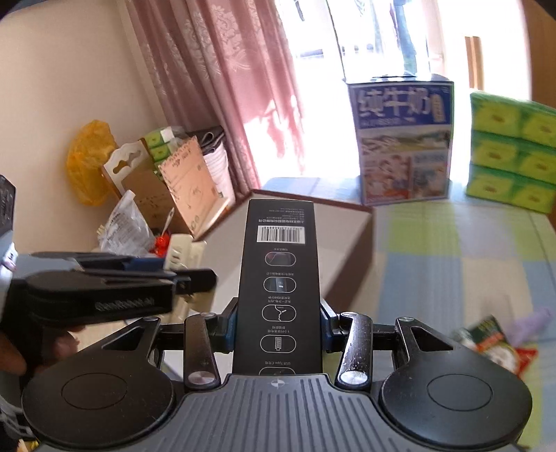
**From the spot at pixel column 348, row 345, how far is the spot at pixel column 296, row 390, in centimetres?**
2.6

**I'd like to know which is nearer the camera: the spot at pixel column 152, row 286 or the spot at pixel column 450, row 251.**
spot at pixel column 152, row 286

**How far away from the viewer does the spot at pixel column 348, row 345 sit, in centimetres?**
7.2

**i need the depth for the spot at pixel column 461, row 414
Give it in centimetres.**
3.6

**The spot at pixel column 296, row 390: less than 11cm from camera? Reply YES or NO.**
YES.

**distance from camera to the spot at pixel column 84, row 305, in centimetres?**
8.0

